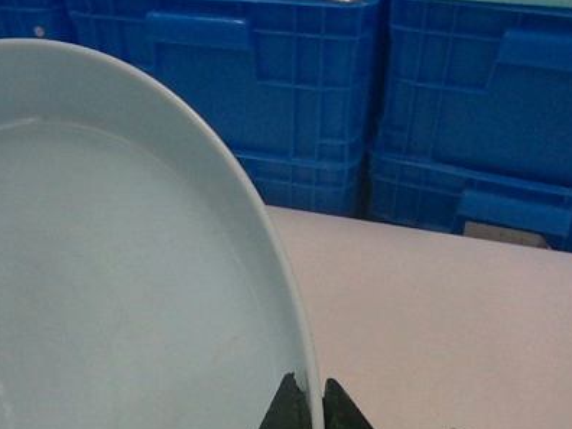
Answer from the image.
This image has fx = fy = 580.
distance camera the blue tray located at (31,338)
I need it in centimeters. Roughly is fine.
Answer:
Relative to the camera, the blue tray located at (31,338) sits at a depth of 13cm.
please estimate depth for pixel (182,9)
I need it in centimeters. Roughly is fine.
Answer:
From the lens, pixel (182,9) is about 55cm away.
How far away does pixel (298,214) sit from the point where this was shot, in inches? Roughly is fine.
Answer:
The range from the camera to pixel (298,214) is 24in.
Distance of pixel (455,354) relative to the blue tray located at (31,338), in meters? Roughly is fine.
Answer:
Pixel (455,354) lies at a distance from the blue tray located at (31,338) of about 0.39m.
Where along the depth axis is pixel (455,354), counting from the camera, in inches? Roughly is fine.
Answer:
Measured from the camera, pixel (455,354) is 18in away.
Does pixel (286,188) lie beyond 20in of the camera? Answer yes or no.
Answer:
yes
